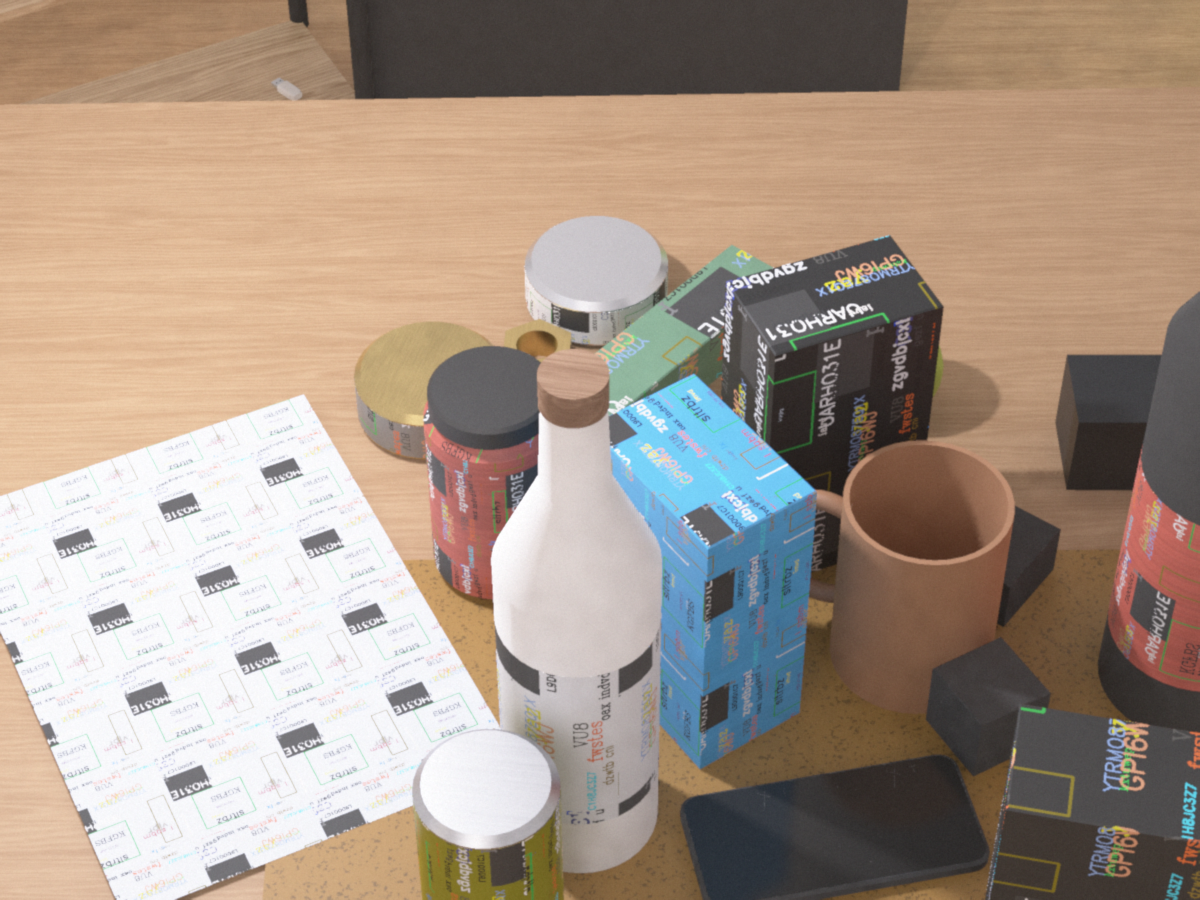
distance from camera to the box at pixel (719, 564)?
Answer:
3.9 feet
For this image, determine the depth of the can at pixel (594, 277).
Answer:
4.9 feet
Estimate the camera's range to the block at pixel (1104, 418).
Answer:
4.6 feet
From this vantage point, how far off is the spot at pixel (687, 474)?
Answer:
3.9 feet
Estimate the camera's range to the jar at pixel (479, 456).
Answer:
4.2 feet
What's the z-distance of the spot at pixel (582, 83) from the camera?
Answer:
9.2 feet
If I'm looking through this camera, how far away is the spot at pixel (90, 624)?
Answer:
4.4 feet
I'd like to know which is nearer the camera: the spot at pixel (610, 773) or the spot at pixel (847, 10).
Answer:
the spot at pixel (610, 773)
